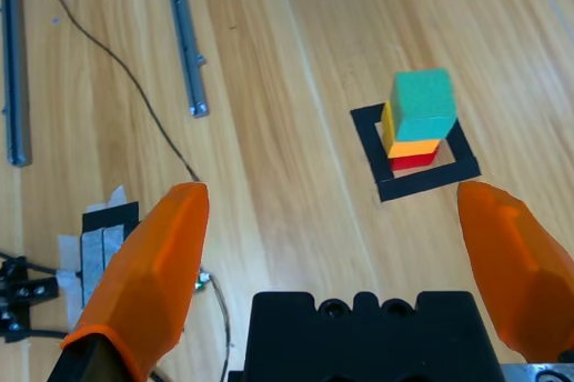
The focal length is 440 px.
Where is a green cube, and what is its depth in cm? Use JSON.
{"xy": [423, 106], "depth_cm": 31.7}
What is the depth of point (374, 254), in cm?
40.1
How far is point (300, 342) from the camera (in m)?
0.074
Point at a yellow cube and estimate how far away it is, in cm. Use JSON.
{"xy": [396, 148], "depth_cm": 36.6}
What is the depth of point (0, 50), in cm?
49.2
